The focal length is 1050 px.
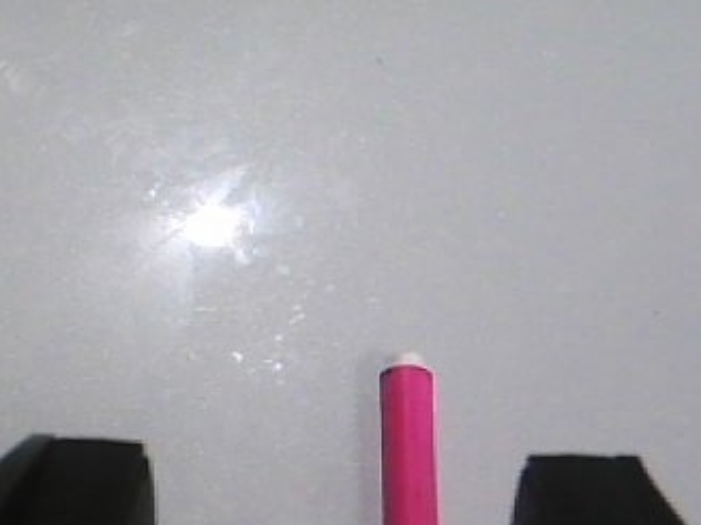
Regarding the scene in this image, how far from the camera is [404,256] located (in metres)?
0.339

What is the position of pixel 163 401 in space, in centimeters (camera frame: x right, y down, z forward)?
(-5.6, 4.2, 31.6)

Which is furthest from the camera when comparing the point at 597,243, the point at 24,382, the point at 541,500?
the point at 597,243

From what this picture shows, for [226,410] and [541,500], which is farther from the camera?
[226,410]

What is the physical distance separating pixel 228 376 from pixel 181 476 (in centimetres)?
3.3

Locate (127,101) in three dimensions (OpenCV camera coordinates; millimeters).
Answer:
(-77, -55, 362)

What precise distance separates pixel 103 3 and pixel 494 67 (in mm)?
141

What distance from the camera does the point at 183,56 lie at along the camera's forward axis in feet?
1.215

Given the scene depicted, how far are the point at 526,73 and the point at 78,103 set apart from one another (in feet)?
0.510

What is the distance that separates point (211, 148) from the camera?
0.355 meters

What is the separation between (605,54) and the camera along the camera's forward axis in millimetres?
374

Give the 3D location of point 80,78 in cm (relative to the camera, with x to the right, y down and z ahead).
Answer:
(-9.4, -6.4, 36.5)

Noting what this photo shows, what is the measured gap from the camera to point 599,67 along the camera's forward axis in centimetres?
37.2

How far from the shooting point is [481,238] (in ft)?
1.122

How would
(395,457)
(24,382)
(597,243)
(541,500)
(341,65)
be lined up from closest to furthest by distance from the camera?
(541,500)
(395,457)
(24,382)
(597,243)
(341,65)

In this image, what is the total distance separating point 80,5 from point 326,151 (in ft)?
0.351

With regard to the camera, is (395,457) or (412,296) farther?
(412,296)

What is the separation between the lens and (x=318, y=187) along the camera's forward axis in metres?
0.349

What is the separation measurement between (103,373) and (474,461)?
11.5 cm

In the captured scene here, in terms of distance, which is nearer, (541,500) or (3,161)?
(541,500)

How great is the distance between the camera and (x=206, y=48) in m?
0.372

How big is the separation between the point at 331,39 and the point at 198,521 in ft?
0.573

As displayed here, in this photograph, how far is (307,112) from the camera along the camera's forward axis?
362 millimetres
